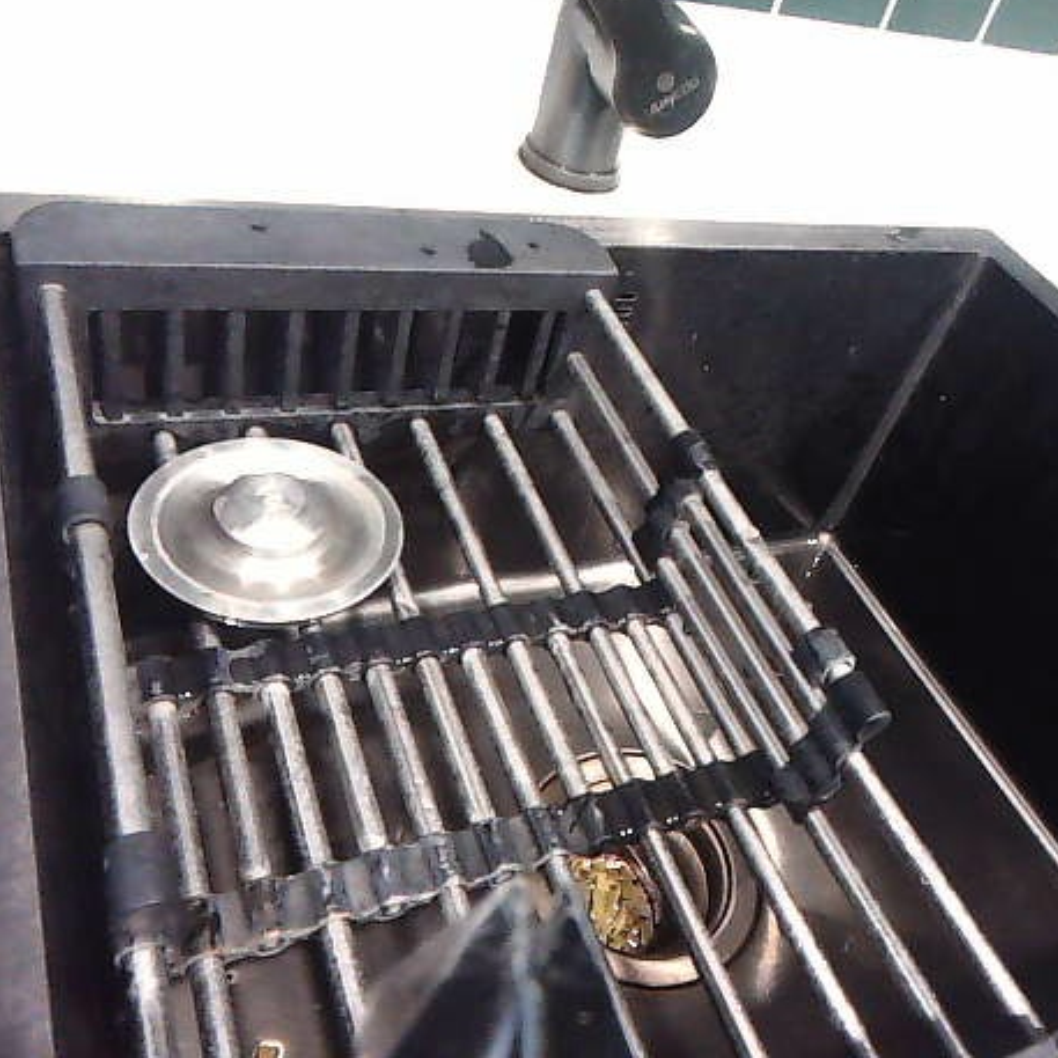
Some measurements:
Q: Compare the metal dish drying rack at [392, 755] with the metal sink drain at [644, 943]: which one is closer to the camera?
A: the metal dish drying rack
